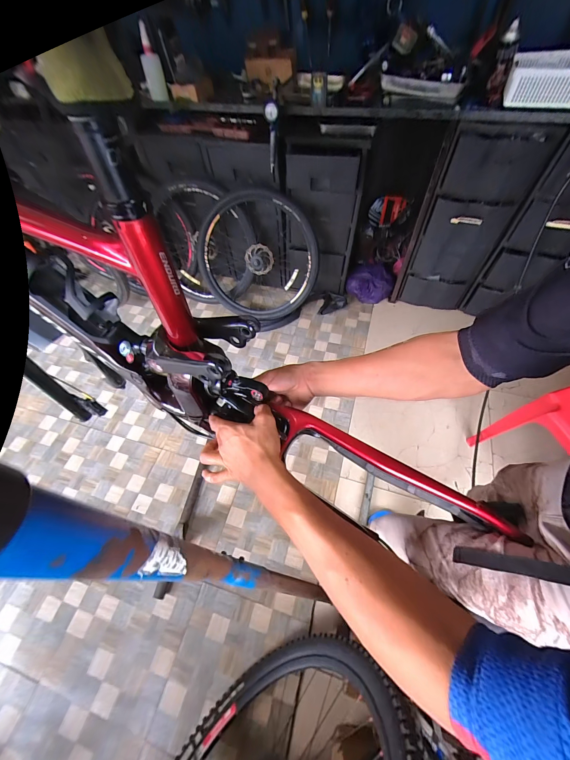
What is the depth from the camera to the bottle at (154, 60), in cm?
121.6
